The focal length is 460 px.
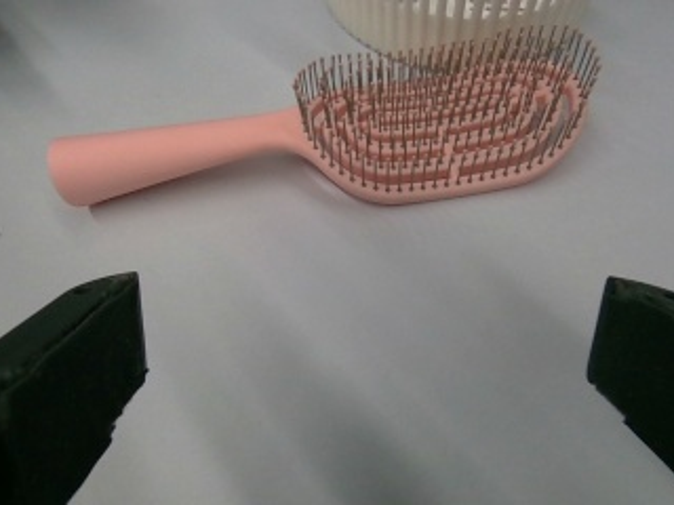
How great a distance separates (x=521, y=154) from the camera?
0.188 meters

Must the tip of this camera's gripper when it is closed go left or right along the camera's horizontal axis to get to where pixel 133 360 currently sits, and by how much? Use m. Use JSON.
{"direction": "left", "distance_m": 0.041}

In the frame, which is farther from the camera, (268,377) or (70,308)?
(268,377)

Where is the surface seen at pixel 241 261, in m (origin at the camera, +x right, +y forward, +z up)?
(-0.038, 0.181, -0.004)

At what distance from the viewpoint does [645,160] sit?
0.638 feet

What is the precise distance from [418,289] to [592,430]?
2.69 inches

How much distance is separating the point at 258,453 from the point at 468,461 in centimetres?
6.4

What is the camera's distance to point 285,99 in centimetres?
23.3

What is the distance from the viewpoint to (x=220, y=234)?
0.189m

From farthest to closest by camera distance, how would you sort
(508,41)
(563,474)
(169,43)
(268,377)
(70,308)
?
(169,43)
(508,41)
(268,377)
(563,474)
(70,308)

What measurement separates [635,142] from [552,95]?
0.137ft

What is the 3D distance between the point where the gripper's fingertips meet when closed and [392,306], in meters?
0.057

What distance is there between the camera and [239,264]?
0.593 ft

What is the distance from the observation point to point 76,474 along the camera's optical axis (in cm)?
6.6

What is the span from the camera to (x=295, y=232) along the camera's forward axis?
187 mm

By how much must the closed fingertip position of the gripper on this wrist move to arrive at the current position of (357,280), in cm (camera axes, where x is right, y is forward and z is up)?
(0.3, 6.0, -0.4)

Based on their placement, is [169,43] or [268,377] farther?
[169,43]

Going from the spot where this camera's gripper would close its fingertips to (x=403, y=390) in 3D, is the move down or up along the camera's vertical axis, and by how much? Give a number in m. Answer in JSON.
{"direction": "down", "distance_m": 0.038}

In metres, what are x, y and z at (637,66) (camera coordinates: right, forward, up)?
(0.146, 0.227, 0.091)

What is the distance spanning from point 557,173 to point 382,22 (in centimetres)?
11.2

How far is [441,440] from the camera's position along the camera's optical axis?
140 mm

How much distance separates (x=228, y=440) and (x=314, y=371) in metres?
0.035

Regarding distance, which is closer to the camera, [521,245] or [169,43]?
[521,245]

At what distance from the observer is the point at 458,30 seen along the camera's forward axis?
0.212 meters

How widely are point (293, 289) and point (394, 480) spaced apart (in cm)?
7.3

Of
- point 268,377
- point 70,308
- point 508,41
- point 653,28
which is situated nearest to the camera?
point 70,308

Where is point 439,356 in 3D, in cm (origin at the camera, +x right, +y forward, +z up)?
(3.4, 15.5, -3.5)
